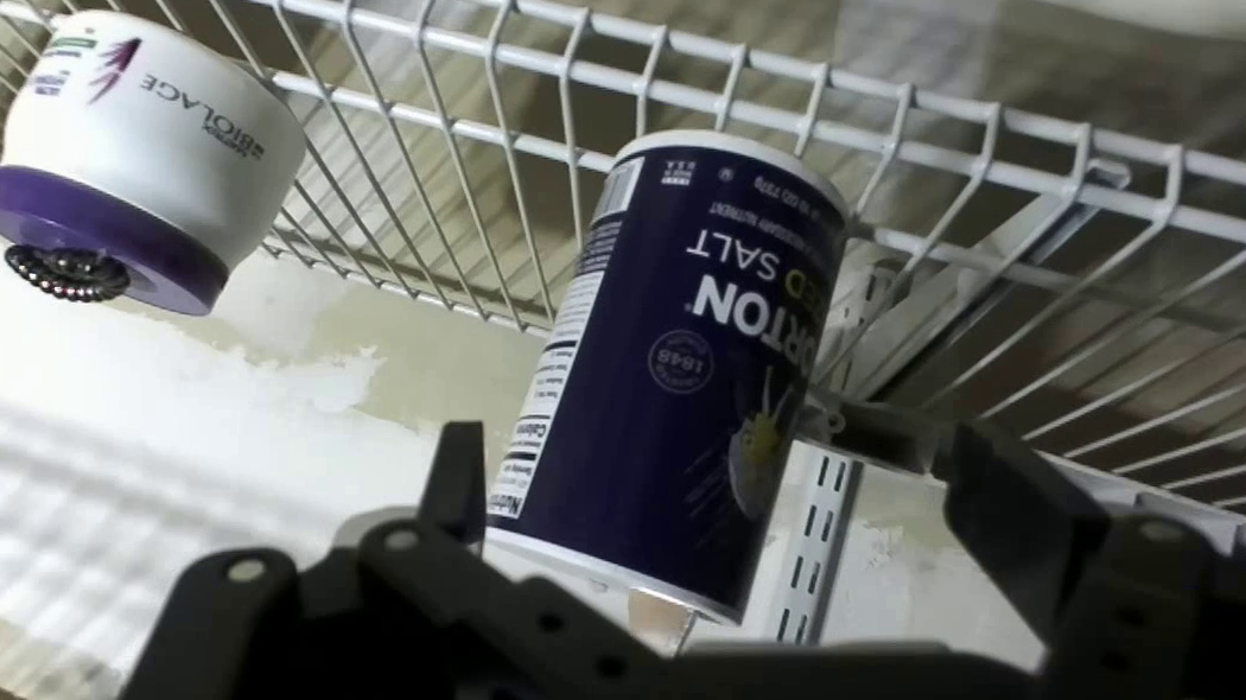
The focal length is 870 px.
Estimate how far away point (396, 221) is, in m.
0.441
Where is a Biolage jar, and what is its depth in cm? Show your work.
Position in the image: (150, 137)
Edge pixels: (101, 254), (199, 43)
Size in the image = sqrt((199 - 101)^2 + (254 - 43)^2) = 233 px
True size ≈ 8.3 cm
Distance from the camera = focal length * true size / size in the image = 870 * 8.3 / 233 = 31.0 cm
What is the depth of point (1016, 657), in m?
0.501
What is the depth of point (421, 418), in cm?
57.8
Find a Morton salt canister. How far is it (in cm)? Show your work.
Position in the image: (673, 382)
Edge pixels: (607, 583), (748, 140)
Size in the image = sqrt((748 - 607)^2 + (583 - 140)^2) = 465 px
True size ≈ 13.8 cm
Distance from the camera = focal length * true size / size in the image = 870 * 13.8 / 465 = 25.8 cm
